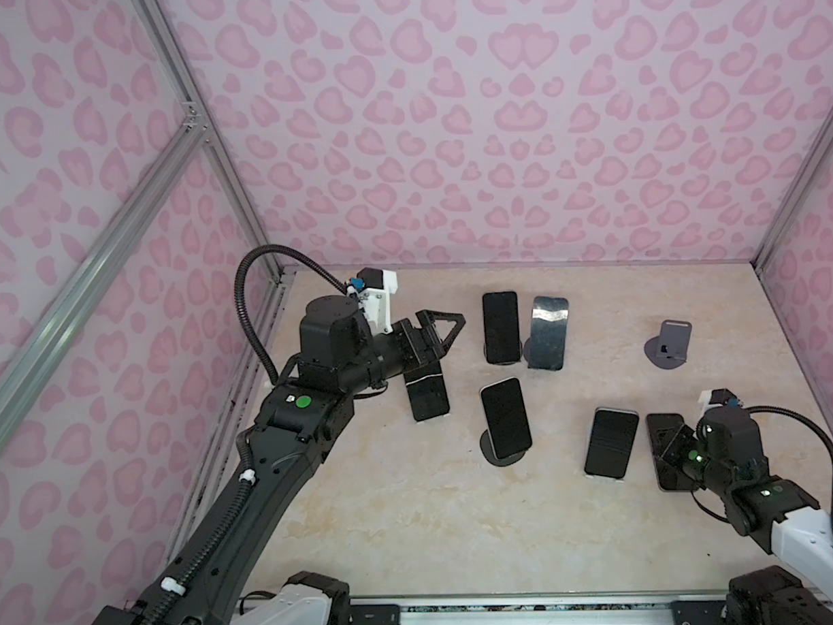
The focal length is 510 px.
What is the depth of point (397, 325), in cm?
64.3
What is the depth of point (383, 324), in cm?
65.3
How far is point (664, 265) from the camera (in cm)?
124.3
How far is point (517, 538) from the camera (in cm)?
83.7
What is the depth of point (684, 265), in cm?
123.7
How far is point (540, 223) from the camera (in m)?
1.173
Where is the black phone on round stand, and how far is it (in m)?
(503, 403), 0.837 m
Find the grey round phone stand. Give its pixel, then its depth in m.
(669, 350), 1.020 m
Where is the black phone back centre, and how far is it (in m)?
(501, 312), 0.995 m
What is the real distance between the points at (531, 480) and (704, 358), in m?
0.453
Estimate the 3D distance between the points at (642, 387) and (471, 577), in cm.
47.8
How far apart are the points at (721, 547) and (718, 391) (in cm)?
26.5
